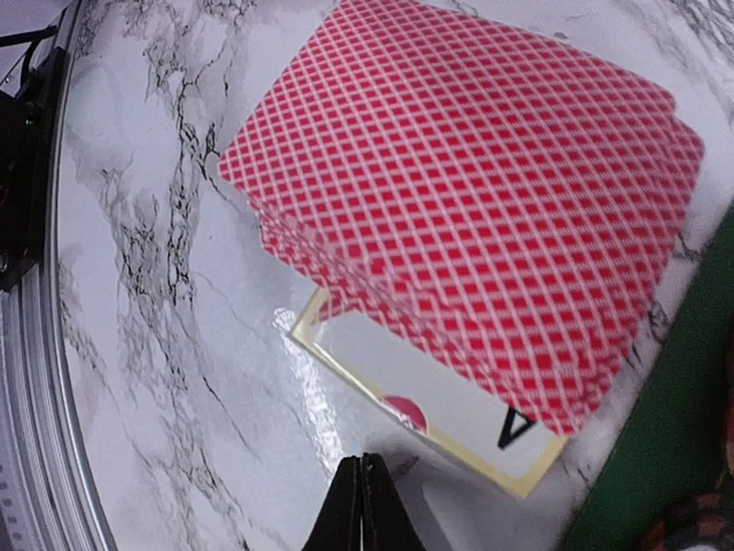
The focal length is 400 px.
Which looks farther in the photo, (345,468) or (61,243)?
(61,243)

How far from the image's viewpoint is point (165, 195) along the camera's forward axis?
141 millimetres

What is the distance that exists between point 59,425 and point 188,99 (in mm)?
161

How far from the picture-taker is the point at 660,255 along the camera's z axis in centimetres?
5.5

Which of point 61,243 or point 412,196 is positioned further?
point 61,243

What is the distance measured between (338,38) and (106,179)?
0.136 m

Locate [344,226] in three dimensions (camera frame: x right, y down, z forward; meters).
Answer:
(-0.002, -0.009, 0.074)

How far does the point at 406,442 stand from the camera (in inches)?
3.77

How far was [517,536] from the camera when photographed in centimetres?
8.1

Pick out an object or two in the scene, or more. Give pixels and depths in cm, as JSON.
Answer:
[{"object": "face-up cream-bordered card", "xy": [459, 431], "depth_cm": 7.4}]

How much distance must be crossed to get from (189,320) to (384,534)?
3.69 inches

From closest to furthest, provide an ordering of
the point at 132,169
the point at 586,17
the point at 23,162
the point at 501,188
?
1. the point at 501,188
2. the point at 586,17
3. the point at 132,169
4. the point at 23,162

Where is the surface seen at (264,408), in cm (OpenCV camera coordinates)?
(-2.7, 4.0, 10.9)

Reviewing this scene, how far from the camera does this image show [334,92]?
0.270 feet

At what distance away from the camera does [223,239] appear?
127 millimetres

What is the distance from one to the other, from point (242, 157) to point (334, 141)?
0.023 m

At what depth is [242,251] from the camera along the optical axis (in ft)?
0.404

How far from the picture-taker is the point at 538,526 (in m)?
0.080
